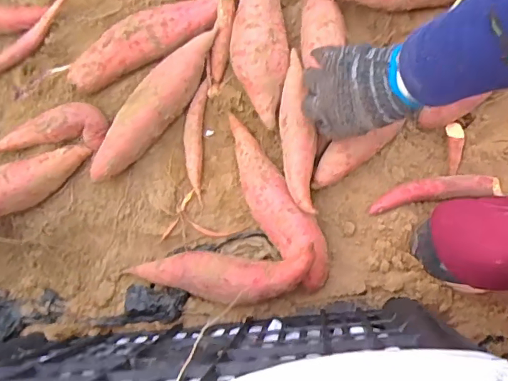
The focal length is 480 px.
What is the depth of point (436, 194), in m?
0.575
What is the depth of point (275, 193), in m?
0.548
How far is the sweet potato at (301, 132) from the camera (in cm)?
56.3
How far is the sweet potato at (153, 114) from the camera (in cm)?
60.1
